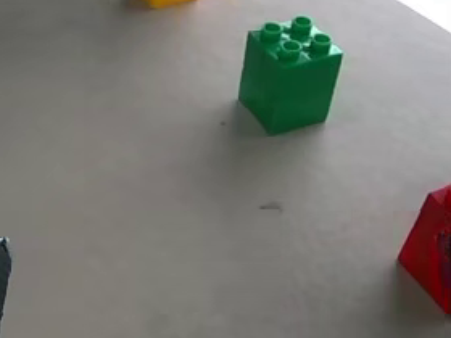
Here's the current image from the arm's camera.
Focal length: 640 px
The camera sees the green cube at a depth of 10 inches.
